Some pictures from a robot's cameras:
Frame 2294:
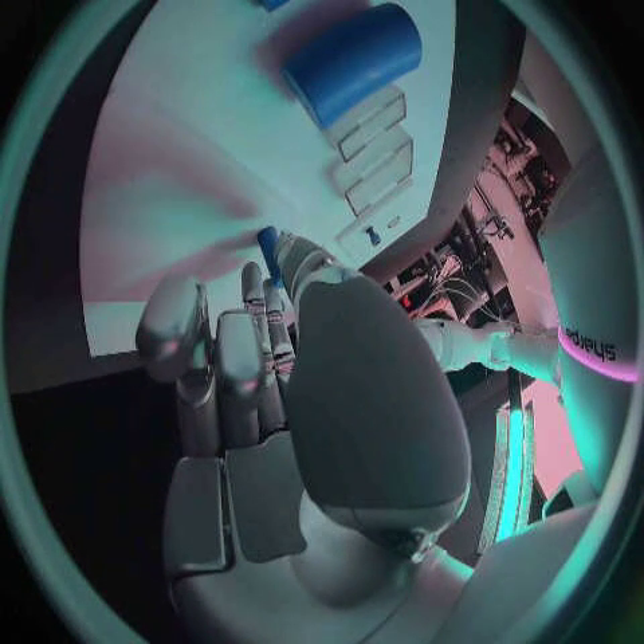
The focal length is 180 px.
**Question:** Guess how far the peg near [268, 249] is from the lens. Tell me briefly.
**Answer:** Close to 14.3 centimeters.

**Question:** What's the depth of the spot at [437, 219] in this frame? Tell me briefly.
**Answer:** Somewhere near 35.7 centimeters.

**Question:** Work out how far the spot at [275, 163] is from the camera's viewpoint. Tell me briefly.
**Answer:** 10.4 centimeters from the camera.

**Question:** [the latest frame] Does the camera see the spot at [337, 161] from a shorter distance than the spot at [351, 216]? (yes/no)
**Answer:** yes

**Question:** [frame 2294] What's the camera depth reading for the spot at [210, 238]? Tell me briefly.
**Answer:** 12.5 centimeters or so.

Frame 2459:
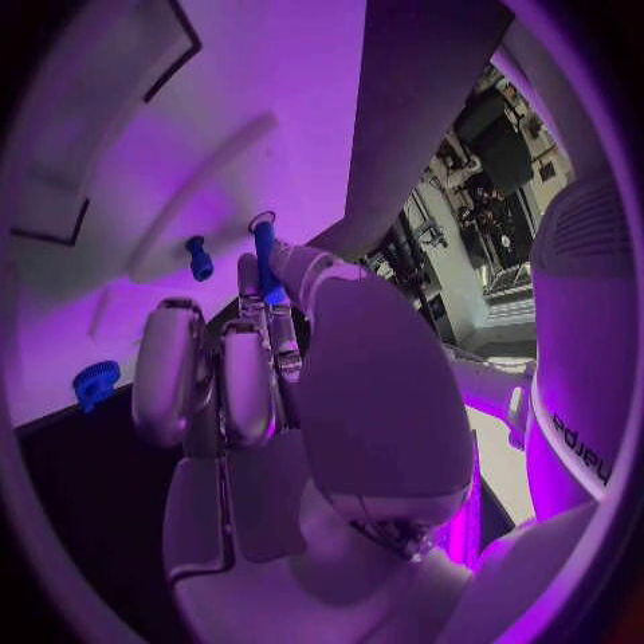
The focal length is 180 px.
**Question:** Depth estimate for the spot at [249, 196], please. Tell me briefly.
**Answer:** The depth is 9.9 centimeters.

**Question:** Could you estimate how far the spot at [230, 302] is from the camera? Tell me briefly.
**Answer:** Looks like 23.7 centimeters.

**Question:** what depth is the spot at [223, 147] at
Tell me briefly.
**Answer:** It's roughly 6.2 centimeters from the lens.

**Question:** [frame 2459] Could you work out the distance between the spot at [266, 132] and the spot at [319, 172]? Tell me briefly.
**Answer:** About 6.1 centimeters, straight-line.

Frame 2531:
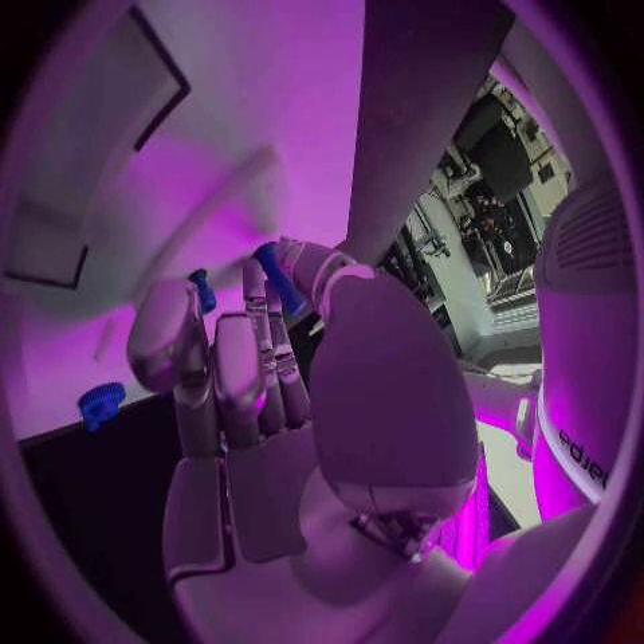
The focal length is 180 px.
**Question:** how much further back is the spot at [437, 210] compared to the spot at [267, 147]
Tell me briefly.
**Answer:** That's about 218.3 centimeters.

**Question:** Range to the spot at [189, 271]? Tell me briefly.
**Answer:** Somewhere near 9.3 centimeters.

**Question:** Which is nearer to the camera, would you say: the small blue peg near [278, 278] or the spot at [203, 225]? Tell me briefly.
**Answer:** The nearer one is the spot at [203, 225].

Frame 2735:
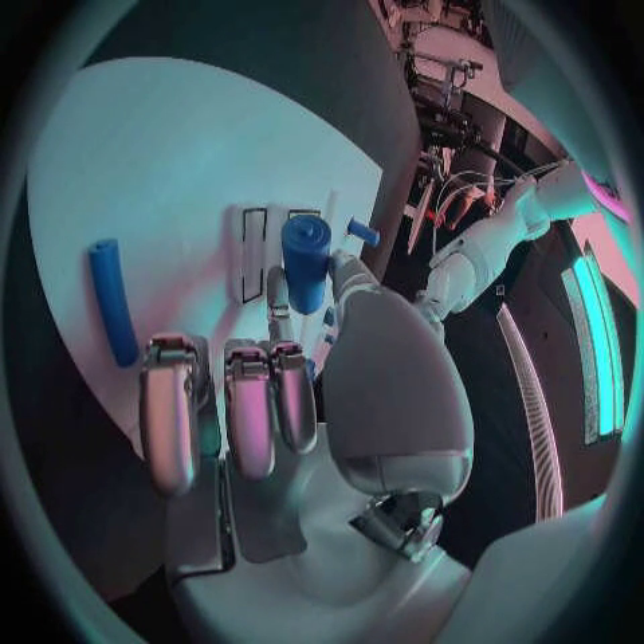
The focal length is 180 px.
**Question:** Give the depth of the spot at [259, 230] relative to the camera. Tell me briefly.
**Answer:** Maybe 11.6 centimeters.

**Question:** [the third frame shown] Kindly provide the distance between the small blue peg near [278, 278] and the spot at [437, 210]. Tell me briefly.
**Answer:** Close to 313.6 centimeters.

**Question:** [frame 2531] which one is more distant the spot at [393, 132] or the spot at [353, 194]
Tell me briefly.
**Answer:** The farther one is the spot at [353, 194].

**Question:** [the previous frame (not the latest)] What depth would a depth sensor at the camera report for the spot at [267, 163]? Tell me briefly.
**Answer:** 7.5 centimeters.

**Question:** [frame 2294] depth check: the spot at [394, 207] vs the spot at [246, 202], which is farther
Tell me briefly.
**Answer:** The spot at [394, 207] is farther.

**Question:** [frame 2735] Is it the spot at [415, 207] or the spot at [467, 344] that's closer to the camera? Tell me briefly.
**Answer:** Going with the spot at [415, 207].

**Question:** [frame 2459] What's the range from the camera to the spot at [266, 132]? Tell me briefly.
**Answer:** It's about 7.0 centimeters away.

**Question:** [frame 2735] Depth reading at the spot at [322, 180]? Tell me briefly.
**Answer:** Maybe 15.8 centimeters.

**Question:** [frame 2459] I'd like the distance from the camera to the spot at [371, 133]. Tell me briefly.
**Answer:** The spot at [371, 133] sits about 10.9 centimeters away.

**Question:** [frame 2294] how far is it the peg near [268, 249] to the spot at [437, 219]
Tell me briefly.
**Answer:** approx 42.4 centimeters

